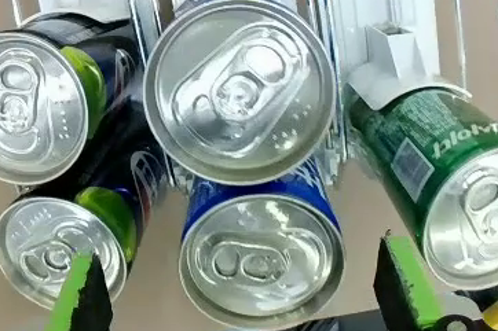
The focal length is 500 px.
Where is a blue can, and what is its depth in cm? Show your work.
Location: (263, 246)
Edges: (180, 263), (341, 236)
Size in the image = sqrt((341 - 180)**2 + (263 - 236)**2) = 163 px
Physical size ~ 4.9 cm
Distance = focal length * physical size / size in the image = 500 * 4.9 / 163 = 15.0 cm
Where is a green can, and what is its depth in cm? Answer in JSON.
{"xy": [473, 194], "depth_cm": 13.6}
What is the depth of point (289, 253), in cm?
14.5
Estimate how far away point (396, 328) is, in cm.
11.2
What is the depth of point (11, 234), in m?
0.17
